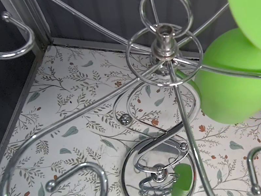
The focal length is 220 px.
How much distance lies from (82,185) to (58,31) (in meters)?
0.389

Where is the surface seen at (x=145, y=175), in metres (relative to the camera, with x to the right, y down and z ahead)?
(0.032, 0.144, 0.436)

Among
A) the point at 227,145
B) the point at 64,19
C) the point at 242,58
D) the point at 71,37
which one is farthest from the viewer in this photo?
the point at 71,37

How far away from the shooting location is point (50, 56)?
606 millimetres

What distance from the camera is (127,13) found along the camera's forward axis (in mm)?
559

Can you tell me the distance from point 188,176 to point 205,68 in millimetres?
300

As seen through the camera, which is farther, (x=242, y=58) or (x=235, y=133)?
(x=235, y=133)

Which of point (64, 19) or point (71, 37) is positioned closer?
point (64, 19)

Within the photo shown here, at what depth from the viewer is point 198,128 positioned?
18.64 inches

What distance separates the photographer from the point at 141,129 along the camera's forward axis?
1.593ft

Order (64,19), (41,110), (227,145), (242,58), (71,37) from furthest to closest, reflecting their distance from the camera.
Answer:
(71,37) → (64,19) → (41,110) → (227,145) → (242,58)

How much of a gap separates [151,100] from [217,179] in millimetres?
219

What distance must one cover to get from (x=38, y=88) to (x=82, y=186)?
238 millimetres

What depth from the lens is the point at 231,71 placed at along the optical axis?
15.8 centimetres

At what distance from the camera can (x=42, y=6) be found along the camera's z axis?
0.596m

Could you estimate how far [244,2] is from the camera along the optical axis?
0.322 ft

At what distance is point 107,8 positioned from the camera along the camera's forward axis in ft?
1.830

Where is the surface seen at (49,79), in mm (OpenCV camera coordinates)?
(-175, -37, 571)

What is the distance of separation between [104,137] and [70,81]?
16.0 cm

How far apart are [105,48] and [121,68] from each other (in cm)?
7.7

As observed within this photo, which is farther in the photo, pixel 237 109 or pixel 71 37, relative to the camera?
pixel 71 37

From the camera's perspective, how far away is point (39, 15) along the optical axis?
1.996 ft

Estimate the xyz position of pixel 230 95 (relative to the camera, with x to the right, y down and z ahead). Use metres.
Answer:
(0.083, -0.002, 0.171)
